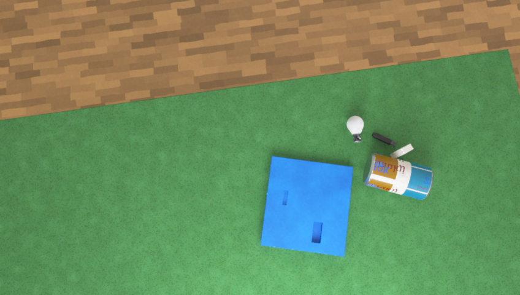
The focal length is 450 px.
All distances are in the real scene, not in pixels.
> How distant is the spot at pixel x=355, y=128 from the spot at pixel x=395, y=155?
3.7 inches.
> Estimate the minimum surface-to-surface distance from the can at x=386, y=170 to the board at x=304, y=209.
0.8 inches.
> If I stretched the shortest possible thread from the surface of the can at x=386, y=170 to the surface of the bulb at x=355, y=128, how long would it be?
1.3 inches.
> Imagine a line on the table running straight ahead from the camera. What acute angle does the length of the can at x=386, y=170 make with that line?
76 deg.
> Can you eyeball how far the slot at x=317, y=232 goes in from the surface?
0.5 inches.
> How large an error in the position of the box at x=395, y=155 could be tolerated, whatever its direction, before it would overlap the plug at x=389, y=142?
0.3 inches.
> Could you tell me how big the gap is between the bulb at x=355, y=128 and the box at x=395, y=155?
2.6 inches.
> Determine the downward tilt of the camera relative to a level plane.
81 deg.
